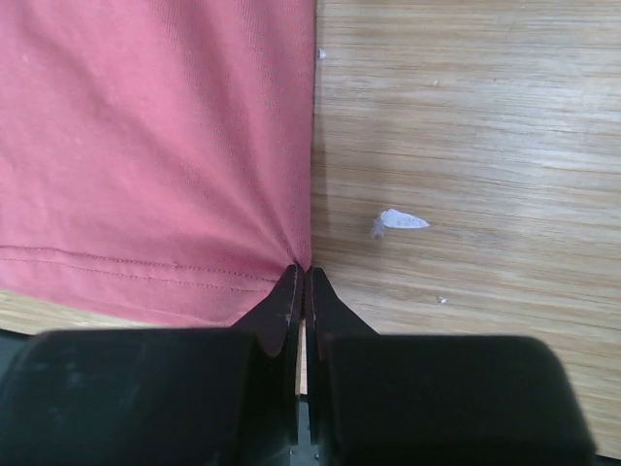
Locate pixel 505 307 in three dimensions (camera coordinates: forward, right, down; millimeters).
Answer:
(142, 73, 28)

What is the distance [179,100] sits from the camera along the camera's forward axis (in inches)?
5.13

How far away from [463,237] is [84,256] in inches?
6.24

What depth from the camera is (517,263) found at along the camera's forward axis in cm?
13.4

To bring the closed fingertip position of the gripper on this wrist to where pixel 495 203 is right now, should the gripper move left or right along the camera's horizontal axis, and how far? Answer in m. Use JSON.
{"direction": "right", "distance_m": 0.065}

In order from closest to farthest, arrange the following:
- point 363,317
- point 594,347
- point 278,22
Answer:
point 363,317, point 278,22, point 594,347

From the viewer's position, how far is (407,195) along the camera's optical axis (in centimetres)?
13.4

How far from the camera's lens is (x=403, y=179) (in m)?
0.132

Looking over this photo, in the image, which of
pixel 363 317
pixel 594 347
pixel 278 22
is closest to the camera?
pixel 363 317

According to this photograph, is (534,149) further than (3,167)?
No

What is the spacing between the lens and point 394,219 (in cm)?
13.9

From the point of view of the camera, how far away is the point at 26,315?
0.209 m

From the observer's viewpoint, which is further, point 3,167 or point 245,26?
point 3,167

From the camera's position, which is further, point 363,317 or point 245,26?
point 245,26

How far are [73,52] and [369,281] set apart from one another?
13.7cm

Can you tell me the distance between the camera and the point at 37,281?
7.08 inches

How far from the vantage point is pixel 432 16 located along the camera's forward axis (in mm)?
112

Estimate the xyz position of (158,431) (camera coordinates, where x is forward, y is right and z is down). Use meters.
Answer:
(0.033, -0.014, 0.018)

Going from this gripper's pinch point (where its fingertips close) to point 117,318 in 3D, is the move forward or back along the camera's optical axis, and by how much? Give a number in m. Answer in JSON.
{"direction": "forward", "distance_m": 0.043}

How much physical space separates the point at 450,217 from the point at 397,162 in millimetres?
27

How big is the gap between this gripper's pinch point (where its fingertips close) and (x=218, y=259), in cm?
3.6

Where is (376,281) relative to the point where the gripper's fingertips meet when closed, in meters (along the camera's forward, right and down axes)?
(0.001, 0.028, 0.001)

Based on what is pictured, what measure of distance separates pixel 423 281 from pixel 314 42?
0.093m

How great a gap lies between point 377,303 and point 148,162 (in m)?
0.105

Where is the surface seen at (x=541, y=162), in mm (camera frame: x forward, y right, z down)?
(120, 73, -22)

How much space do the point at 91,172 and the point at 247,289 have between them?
0.254ft

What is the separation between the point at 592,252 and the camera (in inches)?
5.00
